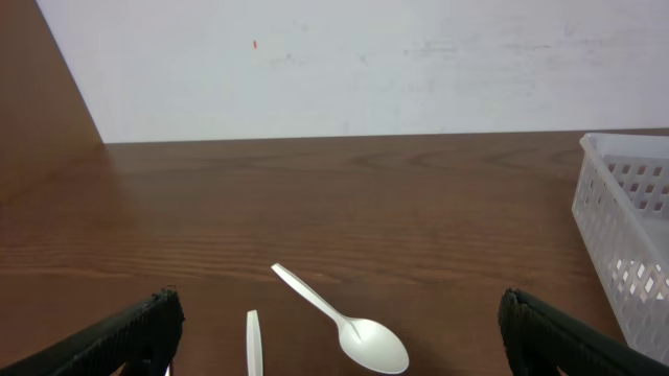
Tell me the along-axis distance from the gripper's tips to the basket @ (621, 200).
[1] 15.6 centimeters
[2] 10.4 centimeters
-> 1
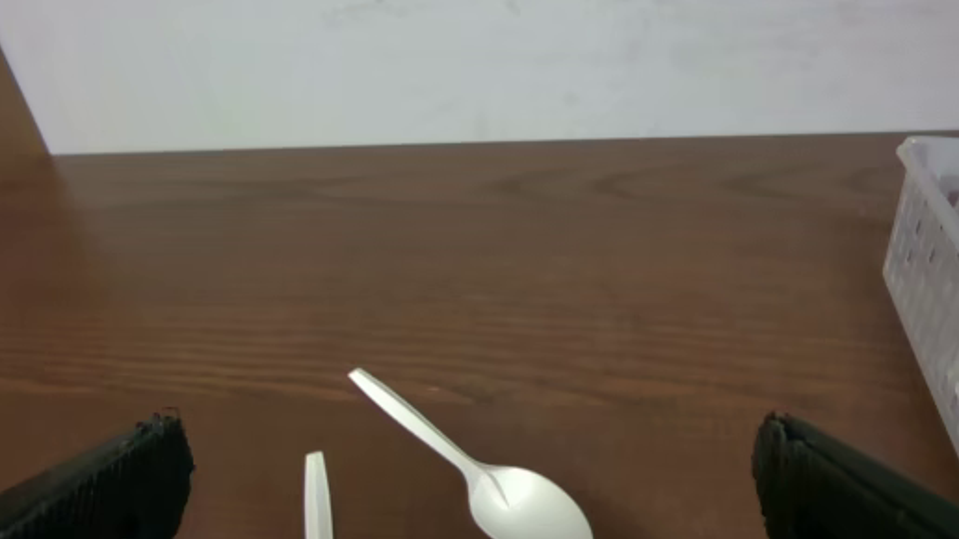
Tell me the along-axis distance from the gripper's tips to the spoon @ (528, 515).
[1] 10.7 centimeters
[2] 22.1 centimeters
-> 1
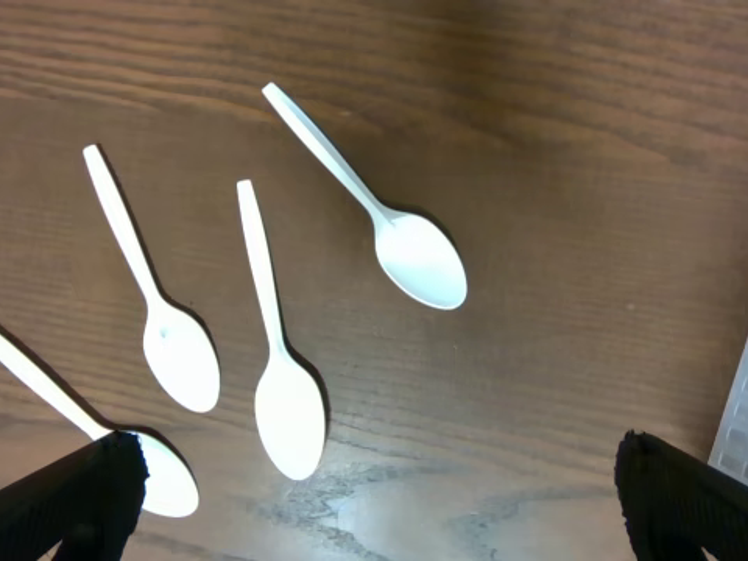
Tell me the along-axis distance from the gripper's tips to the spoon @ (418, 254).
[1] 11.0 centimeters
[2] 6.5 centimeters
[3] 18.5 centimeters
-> 3
